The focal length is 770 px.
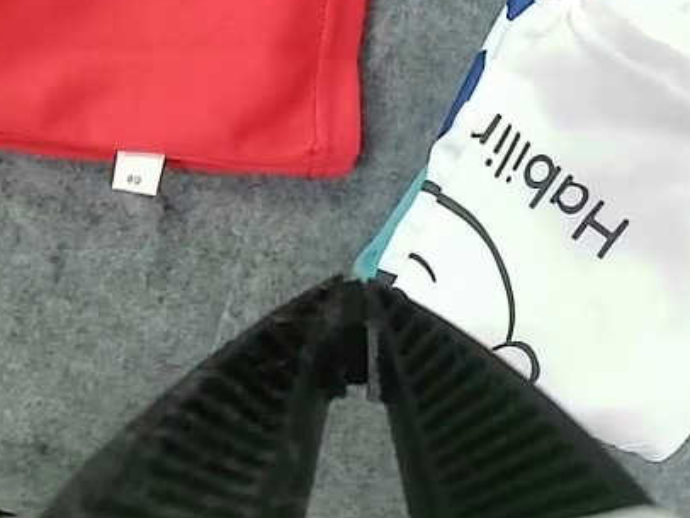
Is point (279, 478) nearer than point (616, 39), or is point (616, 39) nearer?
point (279, 478)

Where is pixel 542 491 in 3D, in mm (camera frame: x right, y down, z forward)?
(23, 26, 89)

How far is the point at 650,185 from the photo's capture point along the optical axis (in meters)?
0.280

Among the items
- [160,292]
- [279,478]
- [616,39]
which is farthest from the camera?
[160,292]

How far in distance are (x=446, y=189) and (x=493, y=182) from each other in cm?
1.8

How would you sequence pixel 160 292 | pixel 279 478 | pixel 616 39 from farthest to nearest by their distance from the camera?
1. pixel 160 292
2. pixel 616 39
3. pixel 279 478

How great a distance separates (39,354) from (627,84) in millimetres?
227

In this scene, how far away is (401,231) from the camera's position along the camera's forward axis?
28.9cm

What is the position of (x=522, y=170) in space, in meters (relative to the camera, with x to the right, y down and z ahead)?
(0.065, -0.032, 0.278)

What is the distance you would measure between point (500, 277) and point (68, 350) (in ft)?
0.519

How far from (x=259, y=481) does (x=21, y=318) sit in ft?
0.722

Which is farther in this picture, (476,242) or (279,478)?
(476,242)

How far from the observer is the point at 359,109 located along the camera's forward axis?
28.3 centimetres

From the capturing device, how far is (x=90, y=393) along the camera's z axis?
0.296 m

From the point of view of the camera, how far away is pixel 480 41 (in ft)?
1.017

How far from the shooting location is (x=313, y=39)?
279 millimetres

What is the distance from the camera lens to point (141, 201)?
28.9cm

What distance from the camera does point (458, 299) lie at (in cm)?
28.0

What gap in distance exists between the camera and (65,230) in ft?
0.934

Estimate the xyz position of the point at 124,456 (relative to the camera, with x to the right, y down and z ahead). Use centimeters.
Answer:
(-2.6, 2.3, 9.6)

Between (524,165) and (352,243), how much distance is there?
7.7 cm

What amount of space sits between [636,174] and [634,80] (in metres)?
0.042
